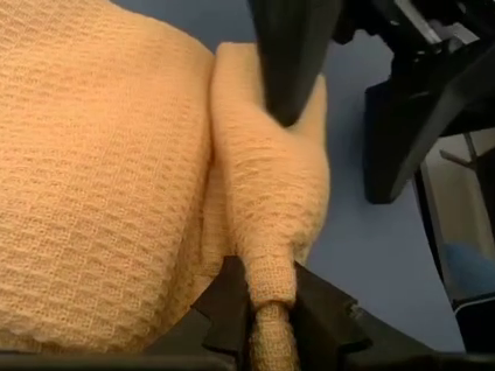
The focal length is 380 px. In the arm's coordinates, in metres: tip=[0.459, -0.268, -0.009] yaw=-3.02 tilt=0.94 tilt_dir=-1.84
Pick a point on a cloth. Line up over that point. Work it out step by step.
Cloth: at (75, 162)
Where the gripper would land: (257, 279)
Error right in the image ~ -0.055 m
Error up in the image ~ 0.022 m
Image right, in the arm's axes = (cos(yaw), sin(yaw)) = (cos(-3.02), sin(-3.02)) = (-0.993, -0.121)
Image up, in the arm's axes = (-sin(yaw), cos(yaw)) = (0.121, -0.993)
Move = error right * image right + error up * image up = -0.055 * (-0.993, -0.121) + 0.022 * (0.121, -0.993) = (0.057, -0.015) m
Target = tip + move = (0.459, -0.268) + (0.057, -0.015) = (0.516, -0.283) m
Distance to move = sqrt(0.057**2 + (-0.015)**2) = 0.059 m
Lined up before moving (within 0.02 m)? 0.059 >= 0.02, so no
